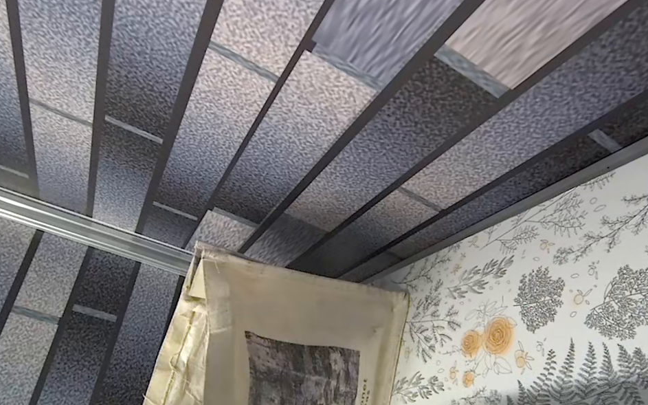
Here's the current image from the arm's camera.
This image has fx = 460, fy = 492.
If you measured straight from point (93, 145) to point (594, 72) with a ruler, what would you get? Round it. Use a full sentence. Point (93, 145) and point (594, 72) sit about 23 inches from each other.
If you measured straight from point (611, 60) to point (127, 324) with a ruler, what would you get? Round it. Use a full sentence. Point (611, 60) and point (127, 324) sit about 31 inches from each other.
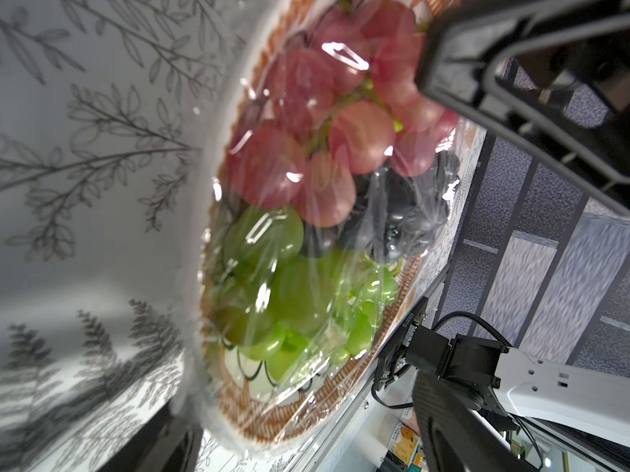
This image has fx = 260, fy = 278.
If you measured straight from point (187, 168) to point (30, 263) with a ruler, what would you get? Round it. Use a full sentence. Point (187, 168) and point (30, 263) sit about 2 inches from each other.
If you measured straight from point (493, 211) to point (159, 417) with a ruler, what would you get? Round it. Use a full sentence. Point (493, 211) and point (159, 417) sit about 27 inches from each other.
